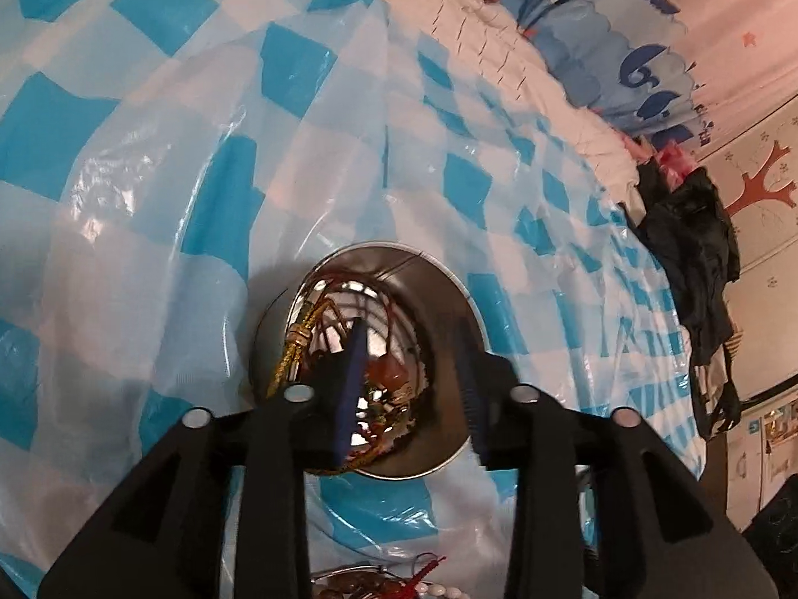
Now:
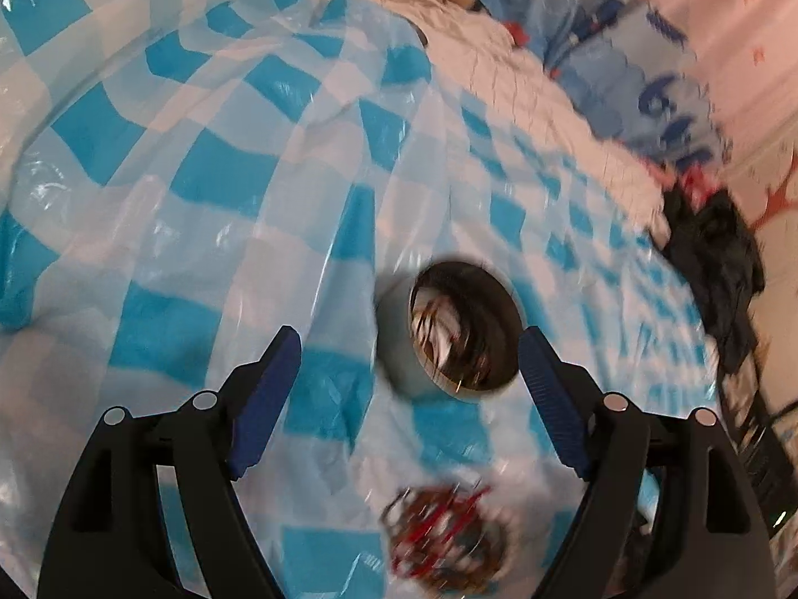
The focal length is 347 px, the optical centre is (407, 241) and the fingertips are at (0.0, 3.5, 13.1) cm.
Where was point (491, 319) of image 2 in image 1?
[435, 324]
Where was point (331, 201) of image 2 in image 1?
[185, 159]
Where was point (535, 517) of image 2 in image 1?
[490, 586]
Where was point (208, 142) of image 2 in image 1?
[37, 89]
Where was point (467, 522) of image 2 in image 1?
out of view
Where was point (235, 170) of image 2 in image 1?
[54, 126]
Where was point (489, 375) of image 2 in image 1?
[430, 409]
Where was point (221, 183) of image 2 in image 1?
[36, 146]
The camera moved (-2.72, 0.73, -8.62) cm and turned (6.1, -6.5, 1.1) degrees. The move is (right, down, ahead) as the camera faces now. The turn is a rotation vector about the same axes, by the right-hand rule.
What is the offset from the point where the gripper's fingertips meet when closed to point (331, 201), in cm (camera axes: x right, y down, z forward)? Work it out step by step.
Match in image 1: (185, 159)
Lens distortion: too large to triangulate
Depth by eye ≈ 21.2 cm
Right of the camera ≈ -4.8 cm
Down from the camera ≈ -2.5 cm
From the fingertips = (right, down, depth) - fingertips = (-4.8, -2.5, 21.2) - (0.0, 3.5, 13.1) = (-4.8, -6.0, 8.1) cm
Between the fingers? no
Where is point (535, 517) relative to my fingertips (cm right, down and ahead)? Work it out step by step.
Match in image 1: (490, 586)
Lens distortion: too large to triangulate
Depth by eye ≈ 18.4 cm
Right of the camera ≈ 9.6 cm
Down from the camera ≈ 20.6 cm
From the fingertips = (right, down, depth) - fingertips = (9.6, 20.6, 18.4) - (0.0, 3.5, 13.1) = (9.6, 17.1, 5.3) cm
Between the fingers? no
